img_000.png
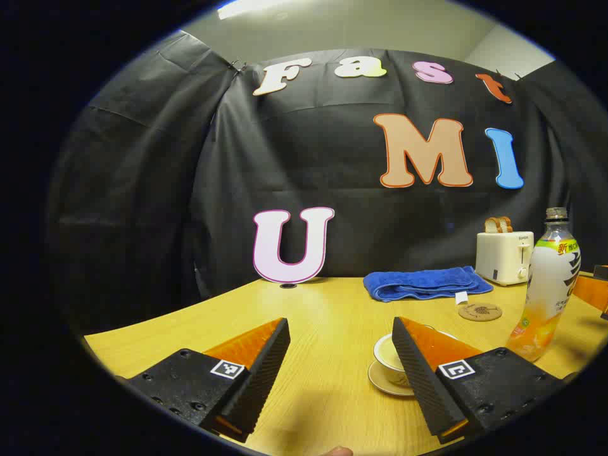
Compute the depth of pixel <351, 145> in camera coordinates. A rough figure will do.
66 cm
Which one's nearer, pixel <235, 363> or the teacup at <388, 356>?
pixel <235, 363>
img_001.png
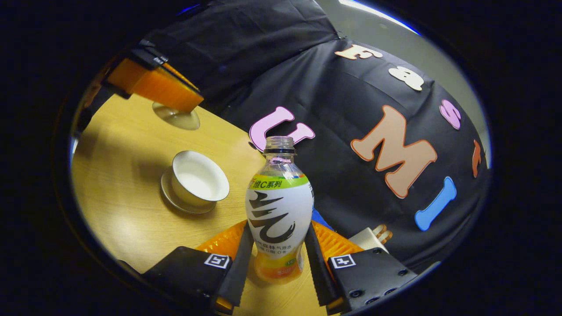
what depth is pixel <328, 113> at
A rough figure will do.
68 cm
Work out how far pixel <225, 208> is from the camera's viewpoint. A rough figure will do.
25 cm
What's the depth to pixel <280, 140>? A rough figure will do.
11 cm
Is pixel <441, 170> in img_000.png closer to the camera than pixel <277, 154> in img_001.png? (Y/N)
N
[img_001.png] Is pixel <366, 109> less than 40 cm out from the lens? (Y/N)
N
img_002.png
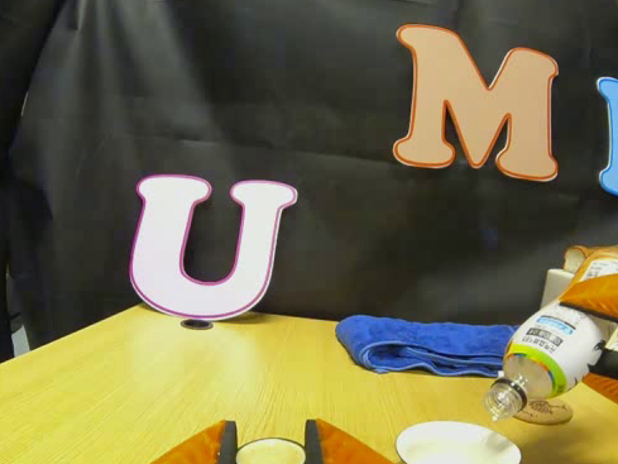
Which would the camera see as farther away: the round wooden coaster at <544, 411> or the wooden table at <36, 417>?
the round wooden coaster
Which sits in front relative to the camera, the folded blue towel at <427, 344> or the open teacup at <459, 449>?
the open teacup
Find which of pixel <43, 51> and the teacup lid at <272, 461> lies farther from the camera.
pixel <43, 51>
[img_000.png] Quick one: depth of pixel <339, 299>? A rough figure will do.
44 cm
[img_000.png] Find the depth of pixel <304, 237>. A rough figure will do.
73 cm
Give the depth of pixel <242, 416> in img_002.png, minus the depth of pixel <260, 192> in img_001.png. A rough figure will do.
23 cm
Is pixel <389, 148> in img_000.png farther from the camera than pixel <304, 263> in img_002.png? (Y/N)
N
